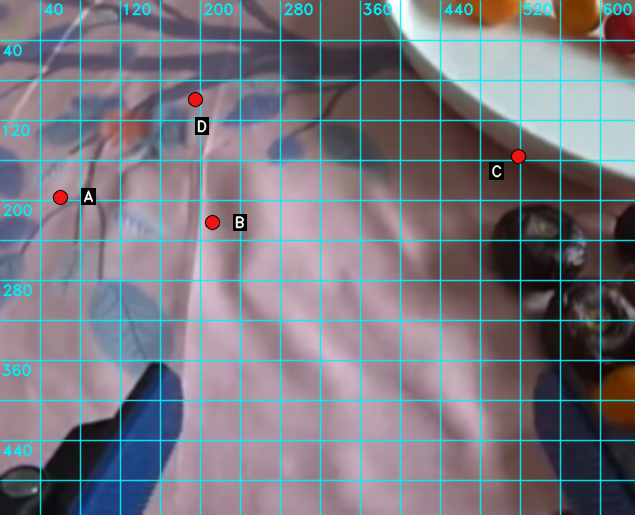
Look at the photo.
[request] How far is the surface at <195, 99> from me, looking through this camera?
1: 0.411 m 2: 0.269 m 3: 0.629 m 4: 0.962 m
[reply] 2
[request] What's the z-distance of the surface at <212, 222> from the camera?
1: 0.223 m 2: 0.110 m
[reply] 1
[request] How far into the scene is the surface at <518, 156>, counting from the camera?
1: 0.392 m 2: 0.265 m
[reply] 2
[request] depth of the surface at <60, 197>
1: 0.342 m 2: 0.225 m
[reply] 2
